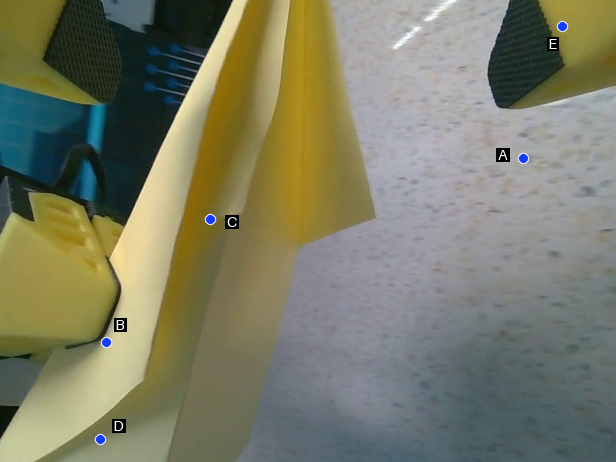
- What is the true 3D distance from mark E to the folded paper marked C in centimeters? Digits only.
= 7.9
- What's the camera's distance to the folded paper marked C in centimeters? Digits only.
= 9.0
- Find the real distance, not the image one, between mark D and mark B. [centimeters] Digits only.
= 2.3
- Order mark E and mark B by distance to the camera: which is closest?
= mark E
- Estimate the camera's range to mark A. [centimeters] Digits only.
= 16.7
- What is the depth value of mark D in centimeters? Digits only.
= 9.3
